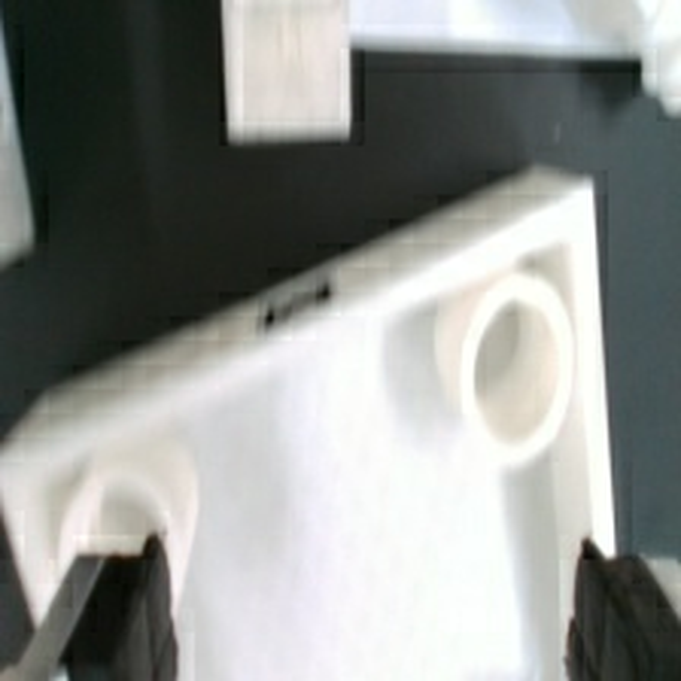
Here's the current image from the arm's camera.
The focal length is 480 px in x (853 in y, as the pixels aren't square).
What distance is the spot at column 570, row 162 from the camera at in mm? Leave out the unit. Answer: 160
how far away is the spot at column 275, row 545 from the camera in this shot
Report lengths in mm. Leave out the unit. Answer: 166
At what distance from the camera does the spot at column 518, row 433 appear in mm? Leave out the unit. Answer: 141
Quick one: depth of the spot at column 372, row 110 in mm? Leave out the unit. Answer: 151
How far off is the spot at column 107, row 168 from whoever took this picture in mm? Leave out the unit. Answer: 145
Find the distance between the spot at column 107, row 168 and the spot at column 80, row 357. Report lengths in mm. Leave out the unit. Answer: 35
